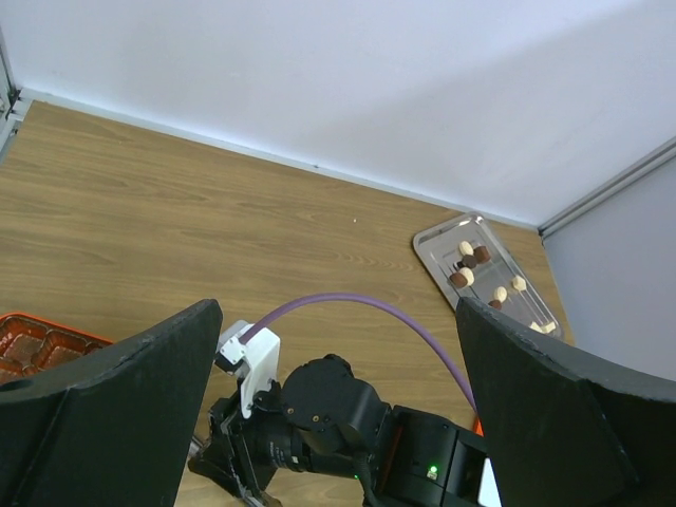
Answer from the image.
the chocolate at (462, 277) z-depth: 85.5 cm
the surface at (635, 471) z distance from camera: 6.2 cm
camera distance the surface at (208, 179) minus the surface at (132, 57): 9.5 cm
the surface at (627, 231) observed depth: 92.9 cm
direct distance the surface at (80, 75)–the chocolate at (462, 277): 76.7 cm
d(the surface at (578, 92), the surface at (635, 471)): 84.0 cm
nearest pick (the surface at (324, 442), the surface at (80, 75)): The surface at (324, 442)
